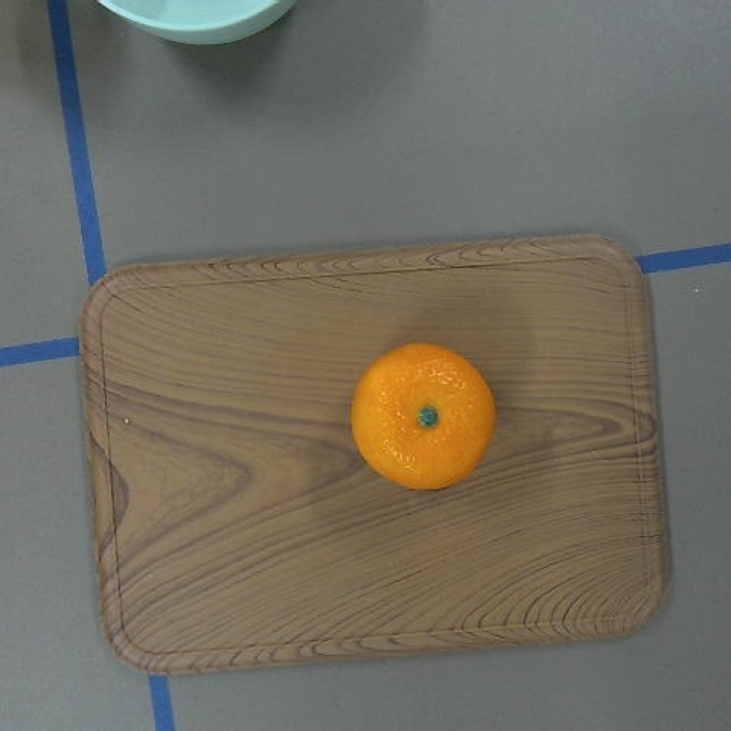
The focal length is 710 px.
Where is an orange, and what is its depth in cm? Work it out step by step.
Pixel: (422, 419)
Edge pixels: (358, 383), (484, 447)
Span in the image = √((484 - 358)² + (447 - 383)²) = 141 px
True span ≈ 6.6 cm
Distance from the camera = focal length × true span / span in the image = 710 × 6.6 / 141 = 33.2 cm
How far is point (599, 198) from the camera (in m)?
0.393
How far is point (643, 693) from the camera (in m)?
0.387
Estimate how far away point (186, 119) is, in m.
0.386
